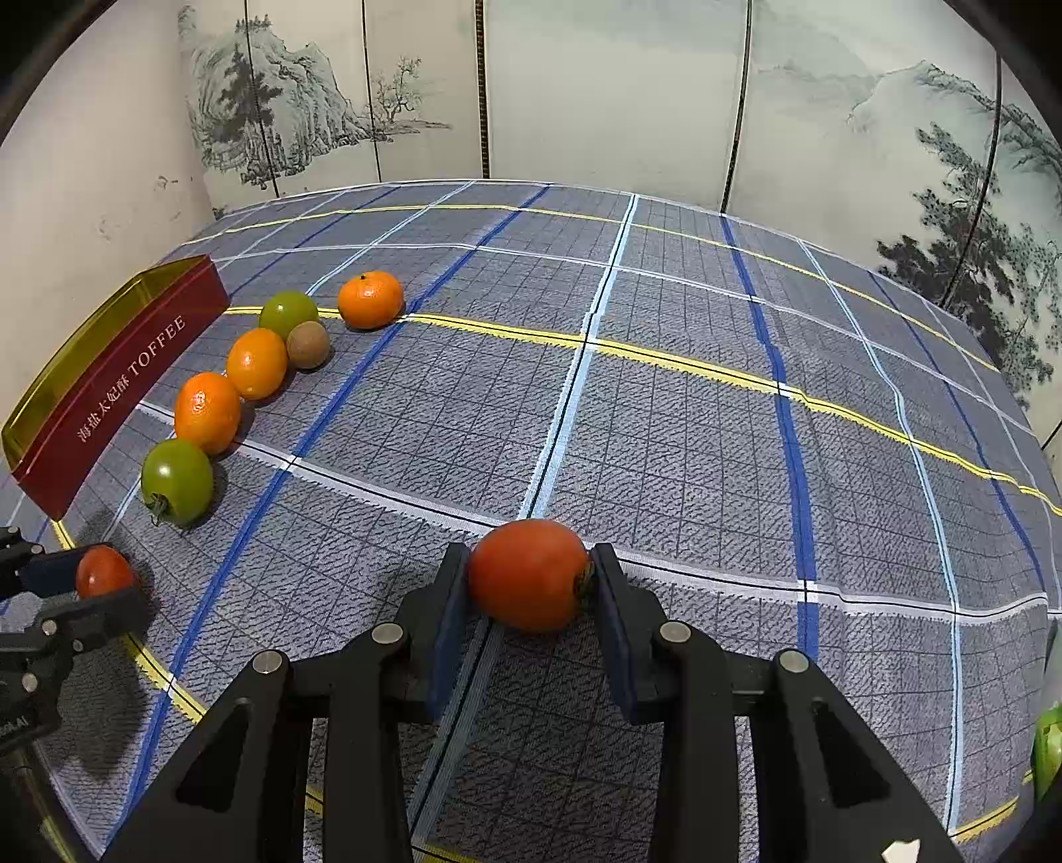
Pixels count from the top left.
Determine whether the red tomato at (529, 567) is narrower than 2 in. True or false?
True.
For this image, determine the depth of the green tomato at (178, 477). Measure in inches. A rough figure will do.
5 in.
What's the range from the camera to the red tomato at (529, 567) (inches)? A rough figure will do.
4 in.
